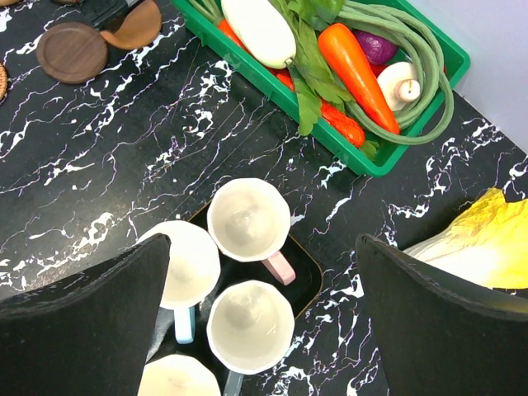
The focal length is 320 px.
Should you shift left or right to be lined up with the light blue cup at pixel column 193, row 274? Left
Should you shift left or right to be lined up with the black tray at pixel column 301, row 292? Right
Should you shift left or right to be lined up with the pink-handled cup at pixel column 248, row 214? Left
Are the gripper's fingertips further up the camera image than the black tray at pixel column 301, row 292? Yes
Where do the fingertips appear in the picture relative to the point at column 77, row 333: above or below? Above
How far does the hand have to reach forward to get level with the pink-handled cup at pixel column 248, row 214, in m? 0.139 m
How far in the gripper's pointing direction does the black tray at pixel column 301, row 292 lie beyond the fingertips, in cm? 10.1 cm
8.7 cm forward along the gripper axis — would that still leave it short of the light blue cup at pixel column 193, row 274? No
